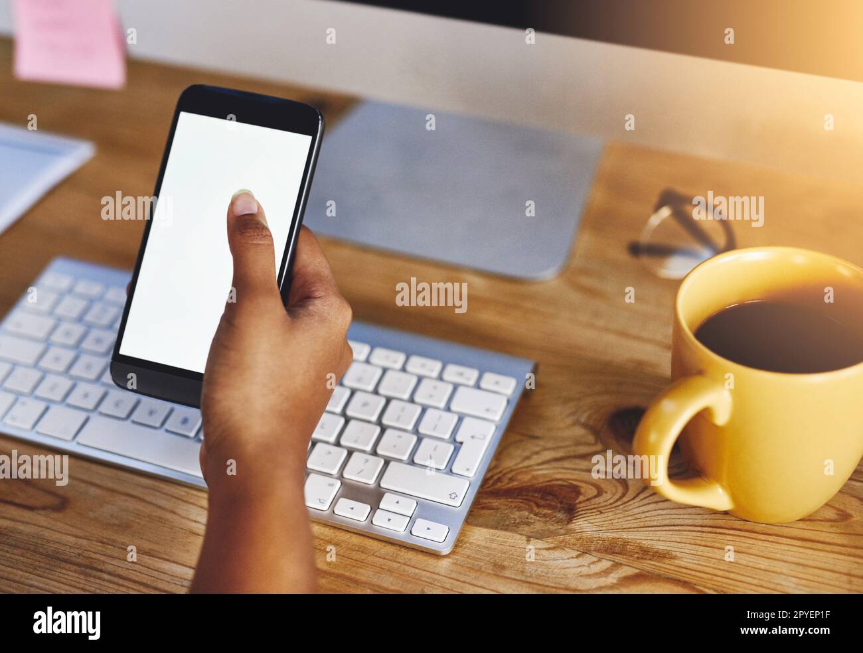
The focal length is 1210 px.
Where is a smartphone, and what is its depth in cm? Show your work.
Pixel: (198, 230)
Edges: (139, 391), (266, 95)
Span in the image = √((266 − 139)² + (391 − 95)²) = 322 px
True span ≈ 15.0 cm
Depth = focal length × true span ÷ span in the image = 1210 × 15.0 ÷ 322 = 56.4 cm
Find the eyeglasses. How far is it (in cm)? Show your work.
Pixel: (679, 237)
Edges: (629, 245), (731, 229)
Span in the image = √((731 − 629)² + (245 − 229)²) = 103 px
True span ≈ 5.8 cm
Depth = focal length × true span ÷ span in the image = 1210 × 5.8 ÷ 103 = 68.1 cm
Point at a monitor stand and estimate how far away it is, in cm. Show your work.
Pixel: (452, 190)
Edges: (315, 174), (584, 203)
Span in the image = √((584 − 315)² + (203 − 174)²) = 271 px
True span ≈ 15.9 cm
Depth = focal length × true span ÷ span in the image = 1210 × 15.9 ÷ 271 = 71.0 cm
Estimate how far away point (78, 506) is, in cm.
55.0
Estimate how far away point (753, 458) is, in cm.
49.7
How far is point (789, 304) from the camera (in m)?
0.532
